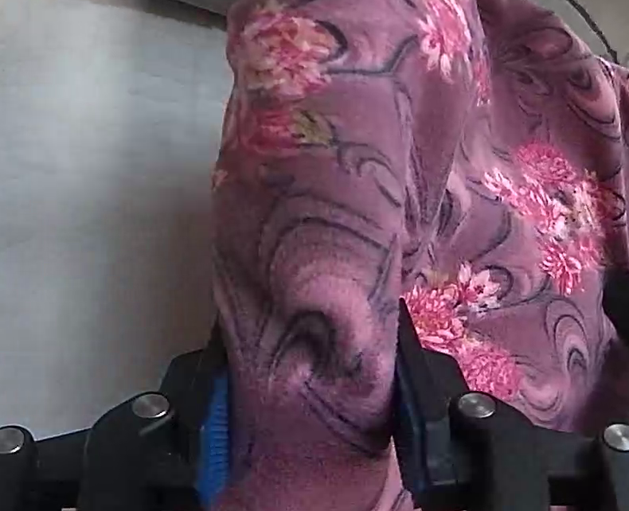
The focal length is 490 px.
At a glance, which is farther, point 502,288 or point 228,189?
point 502,288

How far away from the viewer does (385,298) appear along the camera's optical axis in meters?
0.09

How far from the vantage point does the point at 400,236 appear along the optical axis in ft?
0.31

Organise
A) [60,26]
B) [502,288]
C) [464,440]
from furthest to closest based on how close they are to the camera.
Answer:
[60,26] → [502,288] → [464,440]

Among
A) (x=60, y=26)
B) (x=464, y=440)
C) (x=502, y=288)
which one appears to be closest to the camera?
(x=464, y=440)

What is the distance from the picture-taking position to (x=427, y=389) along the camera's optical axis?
0.09 meters

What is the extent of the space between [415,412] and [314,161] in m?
0.05

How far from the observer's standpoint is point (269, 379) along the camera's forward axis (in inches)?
3.50

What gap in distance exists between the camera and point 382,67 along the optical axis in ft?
0.30

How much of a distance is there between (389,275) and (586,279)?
0.09 metres

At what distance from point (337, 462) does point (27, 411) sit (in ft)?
0.40

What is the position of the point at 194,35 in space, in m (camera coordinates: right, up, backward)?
(-0.059, 0.105, -0.216)

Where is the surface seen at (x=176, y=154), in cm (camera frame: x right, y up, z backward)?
(-5.9, 4.2, -19.9)

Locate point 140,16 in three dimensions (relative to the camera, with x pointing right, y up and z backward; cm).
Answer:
(-8.5, 11.2, -20.5)

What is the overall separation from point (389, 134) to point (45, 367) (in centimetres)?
14.4

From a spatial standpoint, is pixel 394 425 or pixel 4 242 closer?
pixel 394 425

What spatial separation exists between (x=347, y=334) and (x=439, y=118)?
0.05 m

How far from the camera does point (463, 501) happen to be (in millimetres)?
69

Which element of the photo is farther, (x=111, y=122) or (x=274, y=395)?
(x=111, y=122)

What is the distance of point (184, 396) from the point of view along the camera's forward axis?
0.280ft

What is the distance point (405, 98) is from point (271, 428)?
7.1 centimetres

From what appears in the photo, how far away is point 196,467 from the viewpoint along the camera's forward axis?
0.07 meters

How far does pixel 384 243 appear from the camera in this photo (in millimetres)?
92
